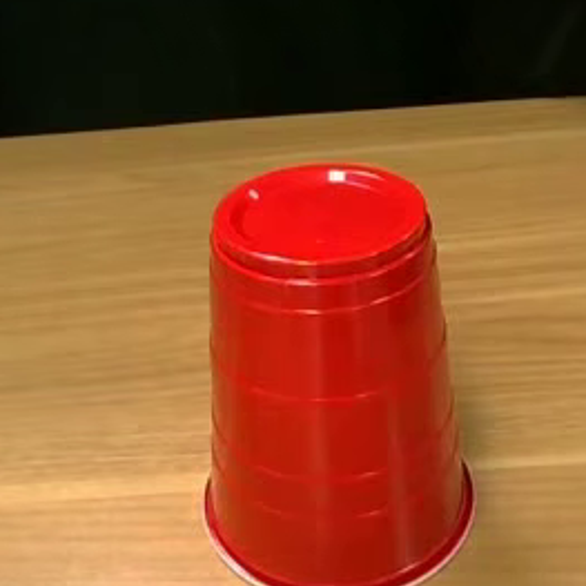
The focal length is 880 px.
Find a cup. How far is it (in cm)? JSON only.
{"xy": [337, 489], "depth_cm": 25.5}
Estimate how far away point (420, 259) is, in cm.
23.9
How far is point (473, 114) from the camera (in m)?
0.589
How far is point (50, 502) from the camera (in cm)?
31.8
